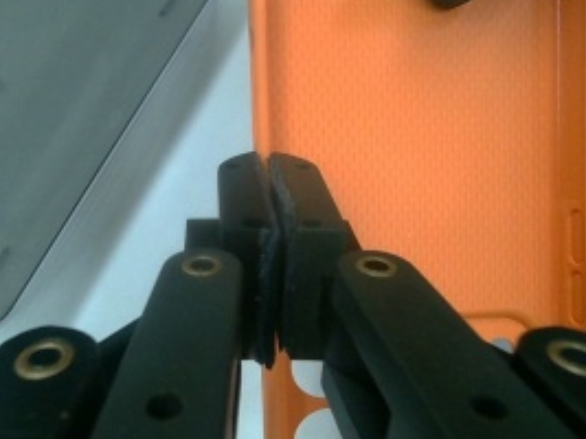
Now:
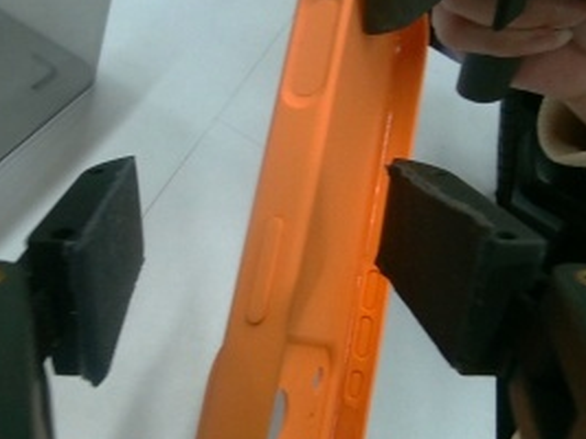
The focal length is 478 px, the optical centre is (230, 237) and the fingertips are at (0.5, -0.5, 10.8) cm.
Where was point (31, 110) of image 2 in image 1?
[164, 39]
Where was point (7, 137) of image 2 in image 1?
[151, 70]
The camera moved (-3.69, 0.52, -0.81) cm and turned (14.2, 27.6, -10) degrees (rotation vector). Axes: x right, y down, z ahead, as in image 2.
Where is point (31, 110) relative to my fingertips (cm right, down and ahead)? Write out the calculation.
In image 1: (164, 39)
Lens distortion: small
Without the rotation = (164, 39) rotated by (-14.2, -27.6, 10) degrees = (-60, 115)
Shift in x = -60 - 31 = -91 px
Pixels from centre = -60 - 230 = -290 px
Depth = (focal length × move right - pixels from centre × move ahead) / shift = (478 × (-3.69) - (-290) × (-0.81)) / (-91) = (-1763.82 - 234.9) / (-91) = -1998.72 / (-91) = 22.0 cm
Right of the camera = (x - centre x) × depth / focal length = (31 - 230) × 22.0 / 478 = -9.2 cm
Down from the camera = (y - centre y) × depth / focal length = (110 - 237) × 22.0 / 478 = -5.8 cm
Offset = (right, down, depth) - fingertips = (-9.2, -5.8, 22.0) - (0.5, -0.5, 10.8) = (-9.7, -5.3, 11.2) cm
Would closing now pinch that exact spot? no
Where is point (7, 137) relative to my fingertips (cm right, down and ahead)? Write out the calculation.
In image 1: (151, 70)
Lens distortion: small
Without the rotation = (151, 70) rotated by (-14.2, -27.6, 10) degrees = (-87, 141)
Shift in x = -87 - 7 = -94 px
Pixels from centre = -87 - 230 = -317 px
Depth = (focal length × move right - pixels from centre × move ahead) / shift = (478 × (-3.69) - (-317) × (-0.81)) / (-94) = (-1763.82 - 256.77) / (-94) = -2020.59 / (-94) = 21.5 cm
Right of the camera = (x - centre x) × depth / focal length = (7 - 230) × 21.5 / 478 = -10.0 cm
Down from the camera = (y - centre y) × depth / focal length = (137 - 237) × 21.5 / 478 = -4.5 cm
Offset = (right, down, depth) - fingertips = (-10.0, -4.5, 21.5) - (0.5, -0.5, 10.8) = (-10.5, -4.0, 10.7) cm
Would closing now pinch that exact spot? no
